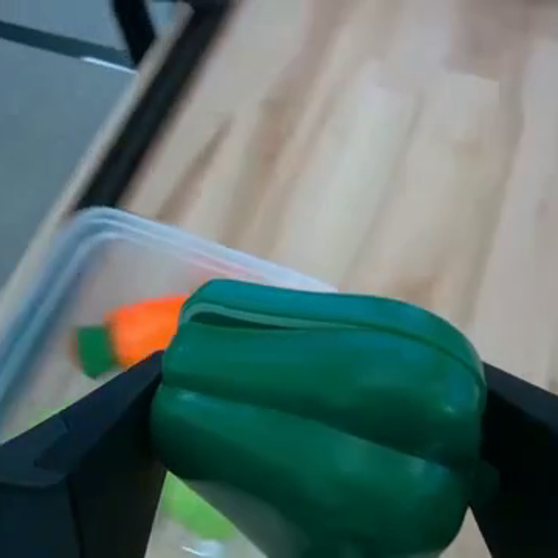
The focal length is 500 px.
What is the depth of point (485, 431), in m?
0.082
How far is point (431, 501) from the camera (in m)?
0.071
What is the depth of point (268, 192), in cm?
34.8
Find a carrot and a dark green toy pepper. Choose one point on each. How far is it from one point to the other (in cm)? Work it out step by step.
Carrot: at (143, 326), depth: about 27.7 cm
Dark green toy pepper: at (313, 411), depth: about 7.7 cm
Offset across the image: about 7.1 cm
Depth offset = 27.7 - 7.7 = 20.0 cm
Straight-line distance = sqrt(offset across the image^2 + depth offset^2) = sqrt(7.1^2 + 20.0^2) = 21.2 cm
